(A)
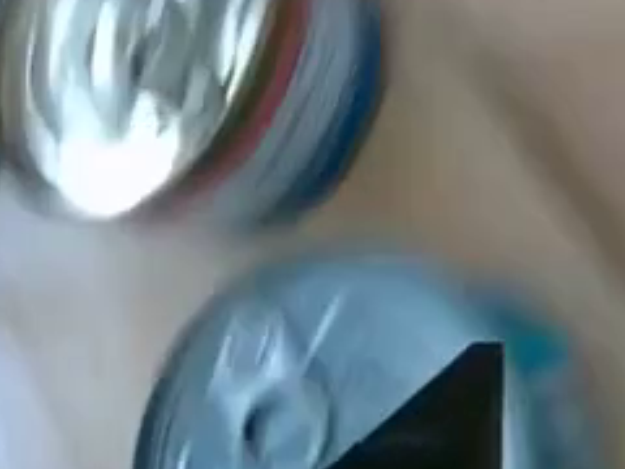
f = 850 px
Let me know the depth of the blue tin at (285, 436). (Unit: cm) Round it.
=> The camera is 16cm from the blue tin at (285, 436).
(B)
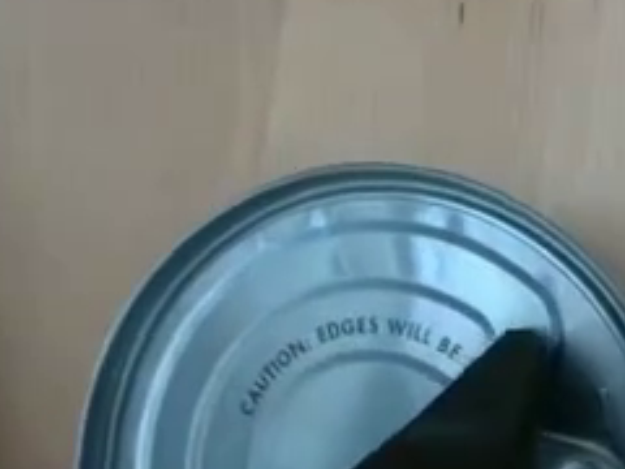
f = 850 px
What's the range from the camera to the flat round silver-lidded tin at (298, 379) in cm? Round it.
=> I'd estimate 11cm.
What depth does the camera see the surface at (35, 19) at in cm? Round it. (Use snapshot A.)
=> 20cm or so.
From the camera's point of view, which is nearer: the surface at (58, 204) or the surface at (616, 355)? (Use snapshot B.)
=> The nearer one is the surface at (616, 355).
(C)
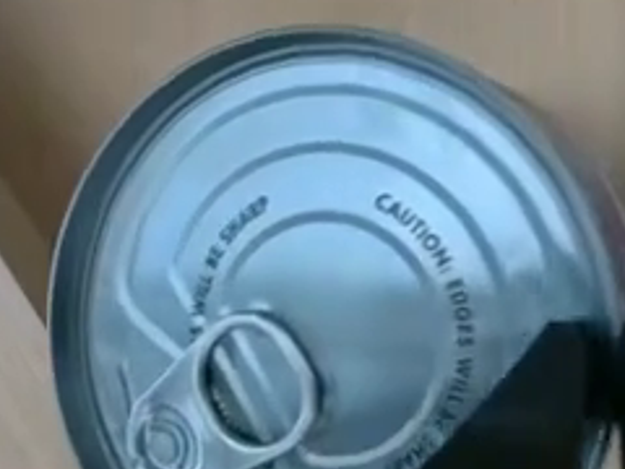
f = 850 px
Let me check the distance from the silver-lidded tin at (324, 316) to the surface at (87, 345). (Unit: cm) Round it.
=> Estimated: 4cm.
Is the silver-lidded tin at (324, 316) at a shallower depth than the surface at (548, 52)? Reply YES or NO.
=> YES.
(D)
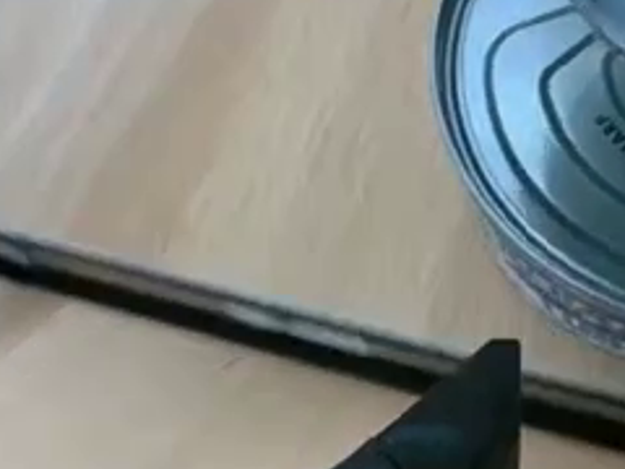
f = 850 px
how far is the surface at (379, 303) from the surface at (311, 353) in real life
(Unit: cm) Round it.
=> Just about 2cm.
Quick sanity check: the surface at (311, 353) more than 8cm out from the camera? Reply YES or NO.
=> YES.
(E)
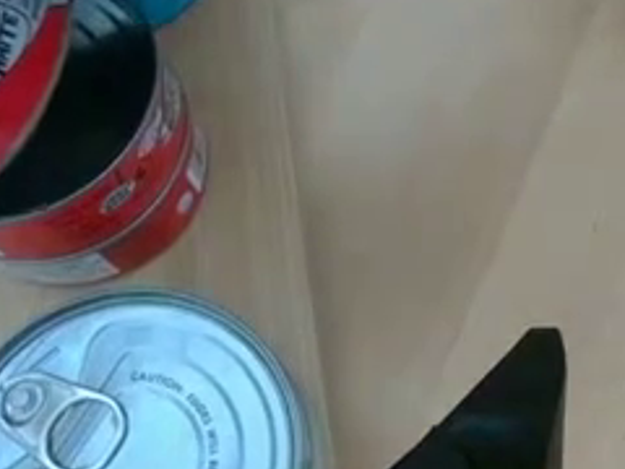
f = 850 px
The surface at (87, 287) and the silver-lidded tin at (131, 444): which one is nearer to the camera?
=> The silver-lidded tin at (131, 444), it seems.
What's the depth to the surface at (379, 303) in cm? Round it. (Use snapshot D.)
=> 18cm or so.
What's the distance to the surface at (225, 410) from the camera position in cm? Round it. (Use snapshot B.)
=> It's roughly 12cm from the lens.
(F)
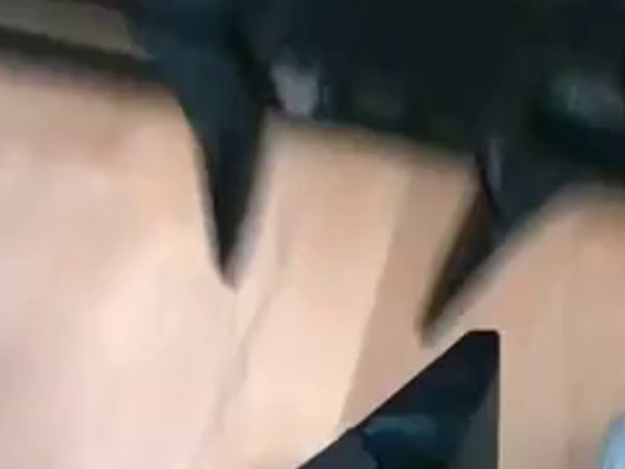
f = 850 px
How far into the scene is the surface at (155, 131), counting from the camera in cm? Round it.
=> Looks like 46cm.
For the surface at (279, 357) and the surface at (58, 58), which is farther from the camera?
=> The surface at (58, 58).
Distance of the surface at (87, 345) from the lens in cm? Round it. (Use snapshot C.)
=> Approximately 13cm.
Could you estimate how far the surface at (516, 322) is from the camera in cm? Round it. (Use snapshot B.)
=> Roughly 10cm from the viewpoint.
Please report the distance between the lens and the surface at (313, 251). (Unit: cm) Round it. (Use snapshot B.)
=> Somewhere near 11cm.
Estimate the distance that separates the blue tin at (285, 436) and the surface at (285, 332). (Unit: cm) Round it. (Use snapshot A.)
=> Close to 2cm.
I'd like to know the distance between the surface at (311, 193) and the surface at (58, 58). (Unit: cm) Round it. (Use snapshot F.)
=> Approximately 16cm.
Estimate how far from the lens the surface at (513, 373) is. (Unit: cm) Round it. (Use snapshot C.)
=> It's 9cm away.
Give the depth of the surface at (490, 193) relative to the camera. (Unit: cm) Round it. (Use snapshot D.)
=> Maybe 12cm.
